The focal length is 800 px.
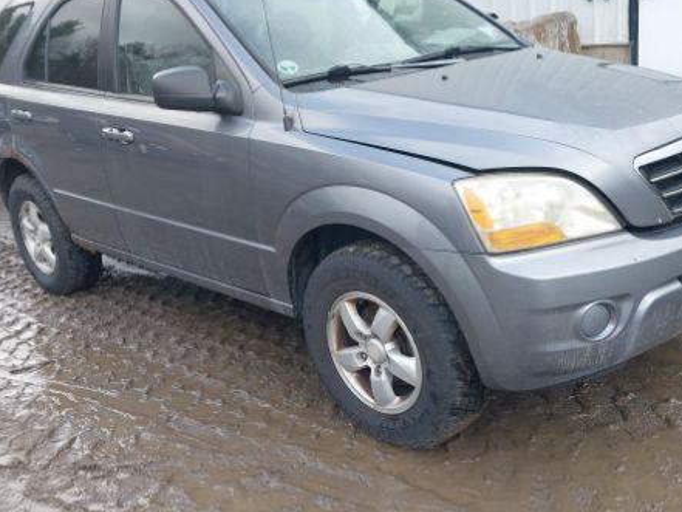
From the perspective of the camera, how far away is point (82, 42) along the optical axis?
434cm

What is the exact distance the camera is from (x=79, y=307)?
502cm

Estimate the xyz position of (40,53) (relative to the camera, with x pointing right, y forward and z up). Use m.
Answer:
(-1.76, 4.70, 1.19)

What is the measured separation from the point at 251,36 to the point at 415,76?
74 centimetres

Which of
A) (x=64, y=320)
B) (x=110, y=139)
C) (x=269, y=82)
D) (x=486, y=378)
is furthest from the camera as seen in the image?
(x=64, y=320)

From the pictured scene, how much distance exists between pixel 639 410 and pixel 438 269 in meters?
1.15

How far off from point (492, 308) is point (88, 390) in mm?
2222

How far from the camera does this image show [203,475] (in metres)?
3.08

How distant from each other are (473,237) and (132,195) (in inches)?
81.8

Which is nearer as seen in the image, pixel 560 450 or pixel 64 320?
pixel 560 450

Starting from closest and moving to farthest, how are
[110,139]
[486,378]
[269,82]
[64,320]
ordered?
[486,378]
[269,82]
[110,139]
[64,320]

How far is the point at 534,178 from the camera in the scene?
8.53 feet

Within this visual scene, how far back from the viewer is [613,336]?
2597mm

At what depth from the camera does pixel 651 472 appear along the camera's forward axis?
9.15 ft

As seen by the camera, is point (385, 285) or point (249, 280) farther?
point (249, 280)

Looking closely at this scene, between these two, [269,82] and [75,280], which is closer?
[269,82]

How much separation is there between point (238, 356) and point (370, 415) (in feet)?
3.67

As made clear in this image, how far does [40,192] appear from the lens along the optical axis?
490cm

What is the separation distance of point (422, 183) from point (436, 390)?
736 mm

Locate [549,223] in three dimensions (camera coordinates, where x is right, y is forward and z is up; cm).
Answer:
(67, 257, 10)

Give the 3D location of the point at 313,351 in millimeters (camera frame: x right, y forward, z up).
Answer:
(-114, 3262, -392)

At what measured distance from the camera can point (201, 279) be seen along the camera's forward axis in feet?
12.7

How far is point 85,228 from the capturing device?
457 cm
